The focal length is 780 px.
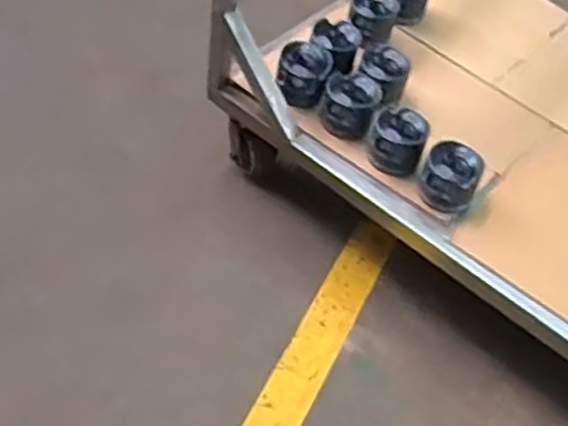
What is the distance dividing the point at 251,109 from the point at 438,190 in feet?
1.232

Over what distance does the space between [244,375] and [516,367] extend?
1.415ft

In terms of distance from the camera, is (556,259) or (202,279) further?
(202,279)

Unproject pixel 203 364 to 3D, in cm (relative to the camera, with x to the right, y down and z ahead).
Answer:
(-12.7, 23.8, 123.1)

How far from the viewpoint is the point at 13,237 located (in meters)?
1.323

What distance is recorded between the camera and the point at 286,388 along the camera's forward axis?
3.966 ft

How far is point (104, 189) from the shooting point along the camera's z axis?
1.400m

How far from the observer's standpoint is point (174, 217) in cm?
139.7

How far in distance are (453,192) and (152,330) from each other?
52.8 centimetres

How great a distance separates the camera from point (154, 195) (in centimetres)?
141.1

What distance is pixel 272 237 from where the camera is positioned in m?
1.383

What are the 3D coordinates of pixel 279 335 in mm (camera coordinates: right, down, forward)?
(-8, 198, 1264)

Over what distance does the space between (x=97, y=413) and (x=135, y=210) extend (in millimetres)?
380

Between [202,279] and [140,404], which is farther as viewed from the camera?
[202,279]

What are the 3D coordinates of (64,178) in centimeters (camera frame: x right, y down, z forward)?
(-39.0, -6.2, 139.8)

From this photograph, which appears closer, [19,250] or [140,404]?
[140,404]

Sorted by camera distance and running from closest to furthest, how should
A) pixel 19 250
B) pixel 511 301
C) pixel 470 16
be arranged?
pixel 511 301 < pixel 19 250 < pixel 470 16

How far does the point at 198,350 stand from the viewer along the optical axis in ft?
4.092

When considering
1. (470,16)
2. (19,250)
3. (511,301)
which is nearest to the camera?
(511,301)

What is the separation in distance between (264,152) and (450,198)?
381 millimetres

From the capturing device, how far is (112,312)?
1.279 metres

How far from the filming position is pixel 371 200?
126.4 centimetres

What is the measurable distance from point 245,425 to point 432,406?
296 mm
